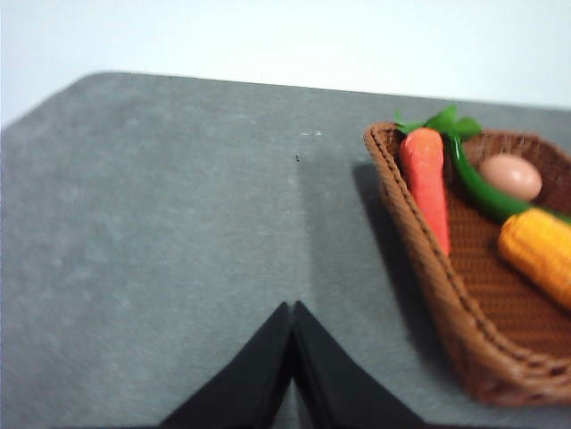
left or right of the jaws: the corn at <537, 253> right
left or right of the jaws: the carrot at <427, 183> right
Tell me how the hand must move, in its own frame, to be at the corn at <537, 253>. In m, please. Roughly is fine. 0.17 m to the right, 0.06 m down, 0.16 m forward
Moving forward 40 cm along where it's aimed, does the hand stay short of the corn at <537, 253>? nope
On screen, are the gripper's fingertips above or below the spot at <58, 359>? above
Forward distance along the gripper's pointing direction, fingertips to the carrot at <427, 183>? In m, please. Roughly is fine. approx. 0.23 m
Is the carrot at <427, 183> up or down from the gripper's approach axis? down
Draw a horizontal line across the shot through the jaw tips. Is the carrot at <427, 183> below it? nope
